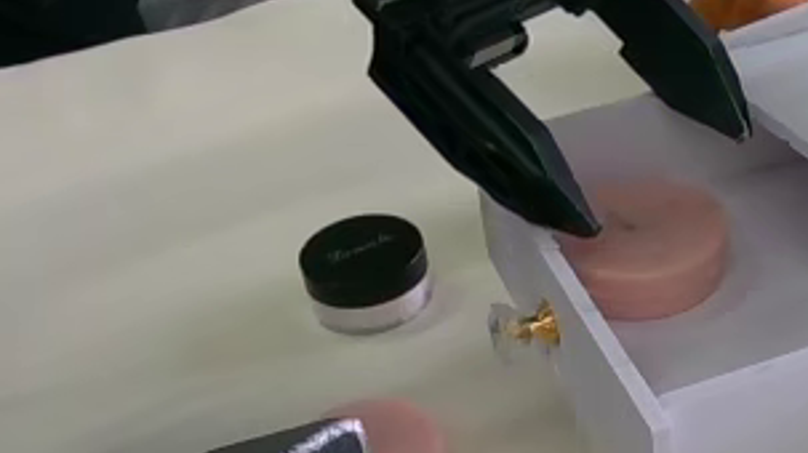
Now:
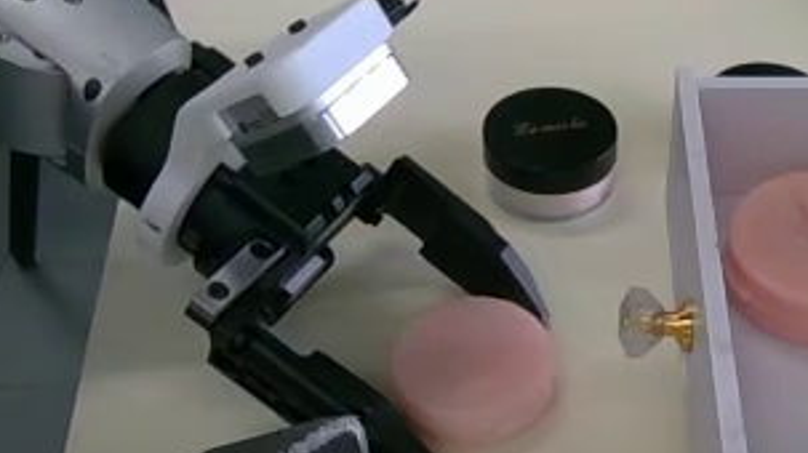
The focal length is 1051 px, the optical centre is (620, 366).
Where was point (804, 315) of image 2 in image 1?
[643, 290]
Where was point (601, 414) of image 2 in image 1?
out of view
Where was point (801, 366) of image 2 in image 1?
[655, 332]
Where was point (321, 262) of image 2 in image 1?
moved
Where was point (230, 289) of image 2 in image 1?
moved
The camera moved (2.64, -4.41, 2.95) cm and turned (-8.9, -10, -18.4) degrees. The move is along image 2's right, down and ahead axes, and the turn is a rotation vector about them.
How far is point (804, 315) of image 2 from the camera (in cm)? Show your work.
Match in image 1: (643, 290)
Lens distortion: small
Without the rotation = (643, 290) rotated by (8.9, 10, 18.4) degrees = (880, 164)
Parallax in y = 164 - 315 = -151 px
Pixels from centre = 164 - 366 = -202 px
Depth = (focal length * move down - pixels from centre * move ahead) / parallax = (1051 * (-4.41) - (-202) * 2.95) / (-151) = (-4634.91 - (-595.9)) / (-151) = -4039.01 / (-151) = 26.7 cm
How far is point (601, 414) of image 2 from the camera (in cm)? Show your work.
Match in image 1: out of view, so can't triangulate
Depth by eye: about 34.7 cm
